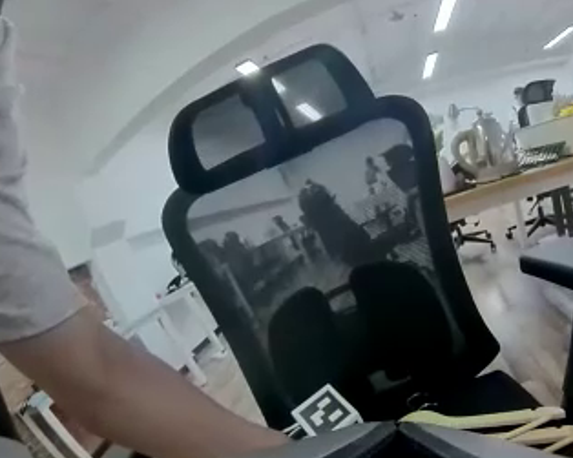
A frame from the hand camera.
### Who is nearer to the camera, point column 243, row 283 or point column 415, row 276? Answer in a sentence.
Between point column 243, row 283 and point column 415, row 276, the lens is nearest to point column 415, row 276.

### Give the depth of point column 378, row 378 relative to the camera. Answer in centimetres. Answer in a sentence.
The depth at point column 378, row 378 is 45.7 cm.

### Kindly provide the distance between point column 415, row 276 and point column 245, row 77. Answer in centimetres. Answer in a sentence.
A string stretched from point column 415, row 276 to point column 245, row 77 would measure 47.6 cm.

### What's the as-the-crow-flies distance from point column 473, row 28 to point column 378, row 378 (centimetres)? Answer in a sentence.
Measured point to point, point column 473, row 28 and point column 378, row 378 are 588.0 cm apart.

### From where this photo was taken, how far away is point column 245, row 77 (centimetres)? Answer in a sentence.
From the lens, point column 245, row 77 is about 52.5 cm away.

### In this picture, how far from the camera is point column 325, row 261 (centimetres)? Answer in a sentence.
Point column 325, row 261 sits 48.2 cm from the camera.

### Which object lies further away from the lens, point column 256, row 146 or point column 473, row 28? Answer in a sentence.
Of point column 256, row 146 and point column 473, row 28, the more remote from the camera is point column 473, row 28.

